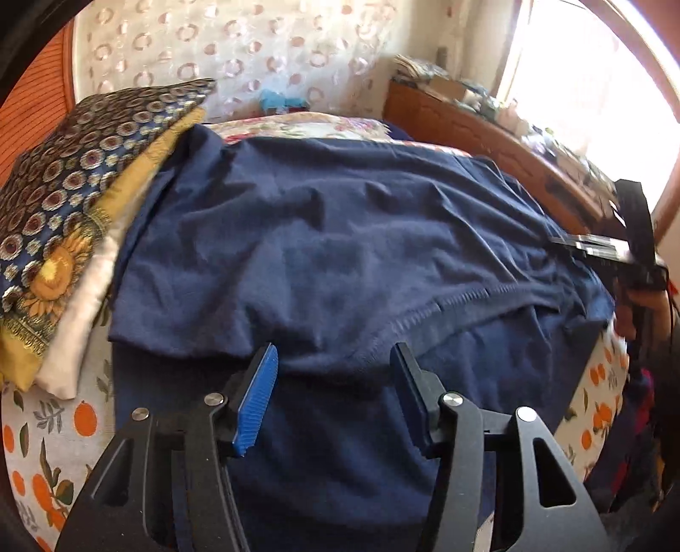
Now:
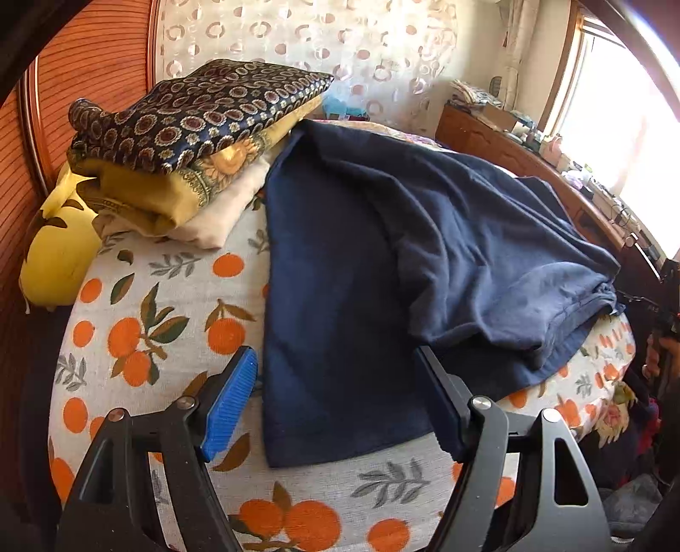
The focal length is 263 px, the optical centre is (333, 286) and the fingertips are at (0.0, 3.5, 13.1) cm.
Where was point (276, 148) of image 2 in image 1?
[132, 208]
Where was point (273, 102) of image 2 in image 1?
[94, 166]
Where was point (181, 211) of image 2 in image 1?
[24, 374]
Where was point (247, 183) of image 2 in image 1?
[88, 291]
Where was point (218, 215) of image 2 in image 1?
[61, 357]
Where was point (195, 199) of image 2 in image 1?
[30, 352]
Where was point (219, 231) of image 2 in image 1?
[66, 380]
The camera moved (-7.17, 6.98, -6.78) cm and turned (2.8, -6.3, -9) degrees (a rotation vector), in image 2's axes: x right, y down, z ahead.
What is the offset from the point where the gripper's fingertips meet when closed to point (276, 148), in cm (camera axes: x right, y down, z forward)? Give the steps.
In image 1: (132, 208)
Lens distortion: too large to triangulate
Estimated depth ~ 23.9 cm
Right of the camera ~ -5.8 cm
Down from the camera ~ -14.1 cm
From the fingertips = (right, down, depth) - fingertips = (-5.8, -14.1, 23.9) - (0.0, 3.5, 13.1) = (-5.8, -17.6, 10.8) cm
Between the fingers? no
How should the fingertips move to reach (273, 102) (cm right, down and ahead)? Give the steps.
In image 1: (94, 166)
Lens distortion: too large to triangulate
Estimated depth ~ 18.4 cm
Right of the camera ~ -5.3 cm
Down from the camera ~ -16.0 cm
From the fingertips = (right, down, depth) - fingertips = (-5.3, -16.0, 18.4) - (0.0, 3.5, 13.1) = (-5.3, -19.5, 5.3) cm
Between the fingers? no
